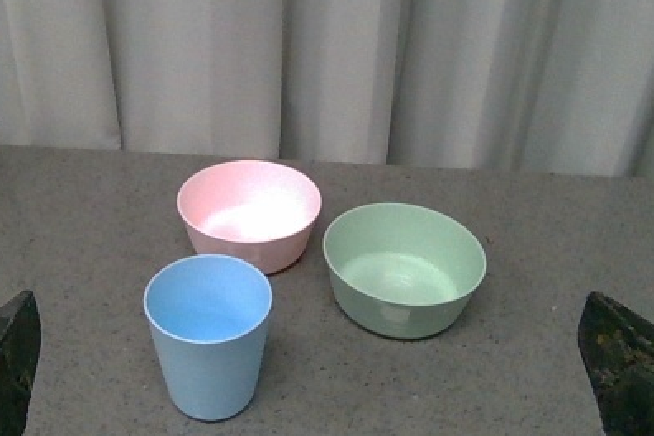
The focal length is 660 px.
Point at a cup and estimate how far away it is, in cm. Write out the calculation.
Location: (205, 303)
Opposite edges: (208, 255), (208, 420)
Span in the image = 420 − 255 = 165 px
Real span ≈ 10.2 cm
Depth = focal length × real span ÷ span in the image = 660 × 10.2 ÷ 165 = 40.8 cm
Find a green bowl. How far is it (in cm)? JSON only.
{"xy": [408, 268], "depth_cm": 53.3}
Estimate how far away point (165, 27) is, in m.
0.635
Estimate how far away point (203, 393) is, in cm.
39.5
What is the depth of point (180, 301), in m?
0.427
